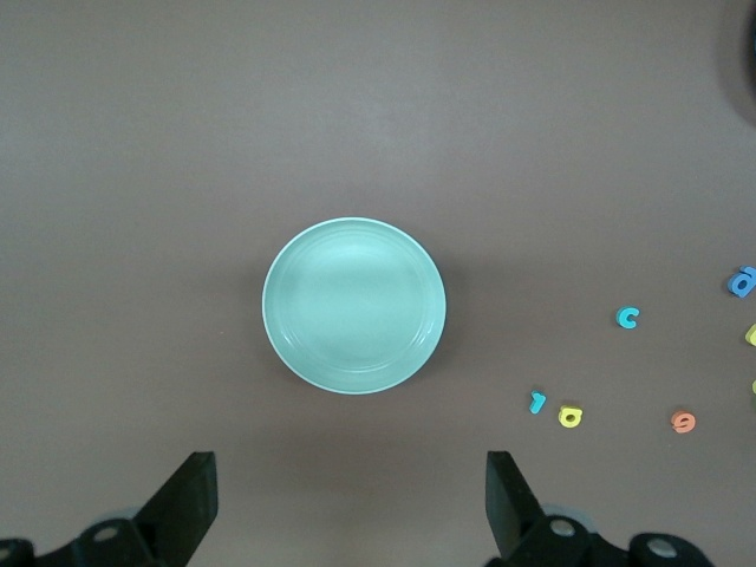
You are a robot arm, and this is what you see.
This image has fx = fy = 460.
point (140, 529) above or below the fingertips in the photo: below
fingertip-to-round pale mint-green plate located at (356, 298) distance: 35.3 centimeters
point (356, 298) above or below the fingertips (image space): above
